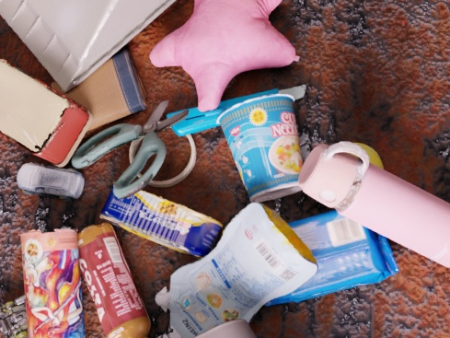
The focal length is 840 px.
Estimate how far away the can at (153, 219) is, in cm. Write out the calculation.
Opposite edges: (106, 199), (216, 242)
Real size across the view ≈ 14.2 cm
Size in the image = √((216 - 106)² + (242 - 199)²) = 118 px
Distance from the camera = focal length · real size / size in the image = 840 · 14.2 / 118 = 101.1 cm
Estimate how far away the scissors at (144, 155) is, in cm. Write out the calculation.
Opposite edges: (180, 111), (121, 198)
Real size across the view ≈ 12.8 cm
Size in the image = √((180 - 121)² + (198 - 111)²) = 105 px
Distance from the camera = focal length · real size / size in the image = 840 · 12.8 / 105 = 102.4 cm
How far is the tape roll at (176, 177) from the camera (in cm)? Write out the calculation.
Opposite edges: (129, 158), (197, 158)
Real size across the view ≈ 8.6 cm
Size in the image = 197 - 129 = 68 px
Distance from the camera = focal length · real size / size in the image = 840 · 8.6 / 68 = 106.2 cm
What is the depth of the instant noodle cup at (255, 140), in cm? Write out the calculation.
Opposite edges: (254, 97), (276, 199)
Real size across the view ≈ 12.4 cm
Size in the image = √((276 - 254)² + (199 - 97)²) = 104 px
Distance from the camera = focal length · real size / size in the image = 840 · 12.4 / 104 = 100.2 cm
